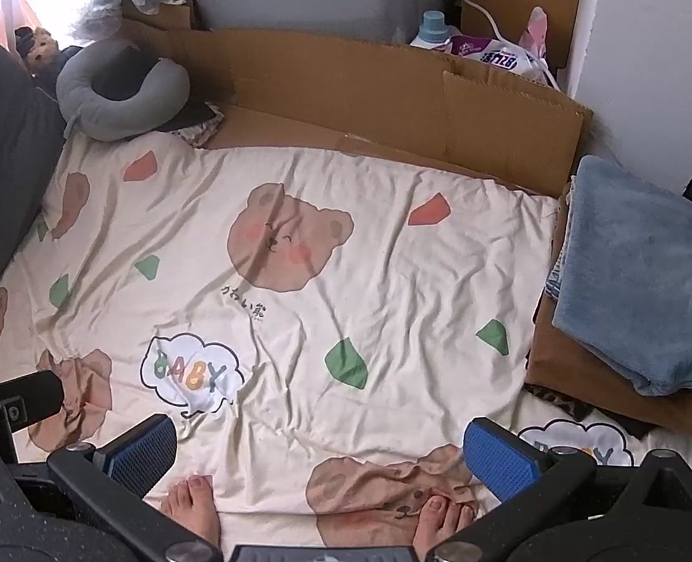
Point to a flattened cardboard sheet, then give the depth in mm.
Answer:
(395, 98), 782 mm

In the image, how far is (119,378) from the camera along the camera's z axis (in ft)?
2.19

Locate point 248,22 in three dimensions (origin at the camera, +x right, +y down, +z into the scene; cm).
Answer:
(-19.4, -54.1, 84.1)

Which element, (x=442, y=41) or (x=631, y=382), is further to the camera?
(x=442, y=41)

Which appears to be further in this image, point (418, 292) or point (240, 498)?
point (418, 292)

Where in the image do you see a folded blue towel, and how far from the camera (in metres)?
[639, 277], 0.508 metres

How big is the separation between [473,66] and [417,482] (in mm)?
626

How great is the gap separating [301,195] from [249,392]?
14.49 inches

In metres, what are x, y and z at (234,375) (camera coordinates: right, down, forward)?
(-0.163, 0.137, 0.654)

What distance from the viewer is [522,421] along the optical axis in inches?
22.30

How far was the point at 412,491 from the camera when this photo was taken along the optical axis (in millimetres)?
541

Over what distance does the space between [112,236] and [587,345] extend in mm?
808

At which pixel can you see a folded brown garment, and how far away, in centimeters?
[580,376], 53.1 centimeters

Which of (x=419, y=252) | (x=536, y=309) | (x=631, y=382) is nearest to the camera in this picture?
(x=631, y=382)

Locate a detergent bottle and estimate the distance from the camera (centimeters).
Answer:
[432,28], 74.1 centimeters

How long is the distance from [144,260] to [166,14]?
535 mm

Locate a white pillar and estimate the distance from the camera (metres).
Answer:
(667, 31), 0.441 metres

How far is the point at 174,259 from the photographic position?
2.550ft

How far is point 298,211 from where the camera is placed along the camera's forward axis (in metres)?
0.80

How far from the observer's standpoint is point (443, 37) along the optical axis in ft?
2.43

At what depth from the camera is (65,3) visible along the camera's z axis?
2.540 feet

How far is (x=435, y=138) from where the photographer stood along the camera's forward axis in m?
0.81
